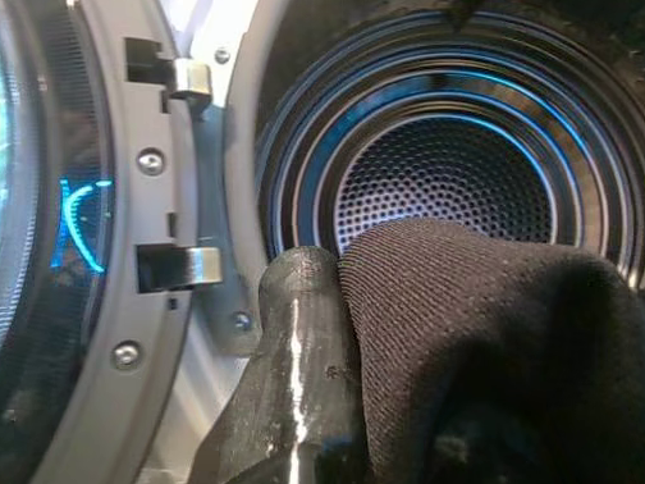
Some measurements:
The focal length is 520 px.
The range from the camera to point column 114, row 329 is 20 cm.
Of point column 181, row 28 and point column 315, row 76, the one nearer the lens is point column 181, row 28.
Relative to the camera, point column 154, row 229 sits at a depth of 22 cm.
